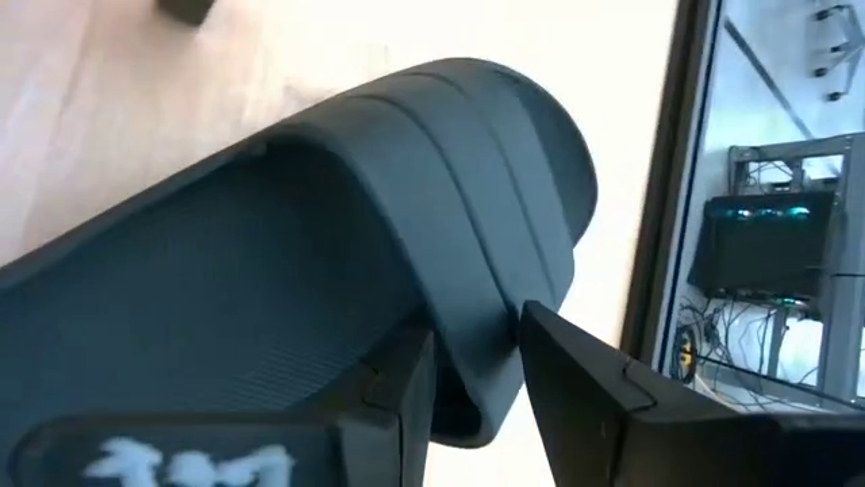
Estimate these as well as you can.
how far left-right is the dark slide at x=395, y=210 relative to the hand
1.9 cm left
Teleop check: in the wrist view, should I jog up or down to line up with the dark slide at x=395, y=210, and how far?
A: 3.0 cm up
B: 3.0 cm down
A
